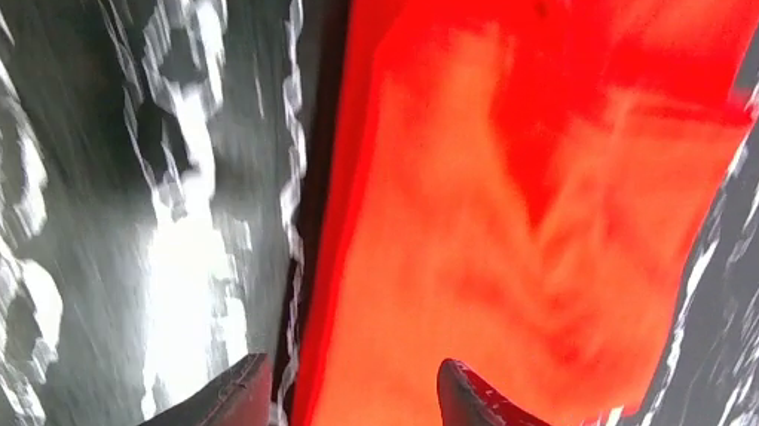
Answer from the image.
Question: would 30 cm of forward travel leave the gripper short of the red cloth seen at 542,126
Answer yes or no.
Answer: no

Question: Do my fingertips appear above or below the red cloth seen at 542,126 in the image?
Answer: In the image, the fingertips are below the red cloth seen at 542,126.

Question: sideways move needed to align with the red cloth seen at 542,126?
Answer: 7.6 cm right, roughly.

